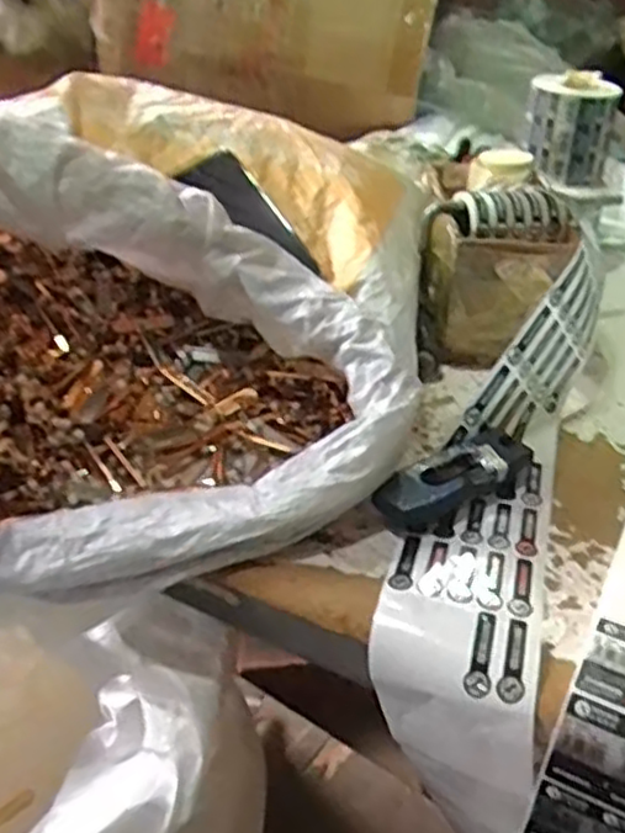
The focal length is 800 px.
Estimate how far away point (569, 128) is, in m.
0.889
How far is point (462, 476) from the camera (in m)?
0.577
